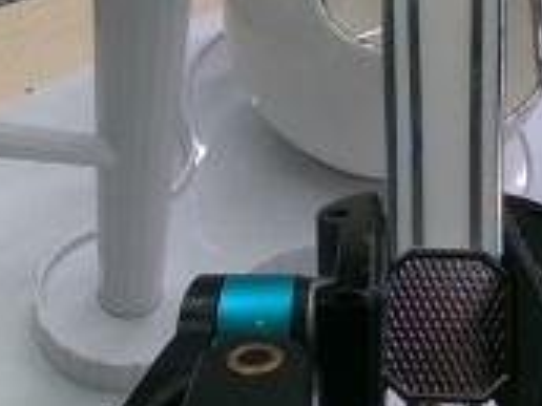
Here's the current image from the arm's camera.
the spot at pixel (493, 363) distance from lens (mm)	82
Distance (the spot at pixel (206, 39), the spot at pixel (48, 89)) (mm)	76
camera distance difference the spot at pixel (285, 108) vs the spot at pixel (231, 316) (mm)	171
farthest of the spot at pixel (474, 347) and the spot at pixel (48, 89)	spot at pixel (48, 89)
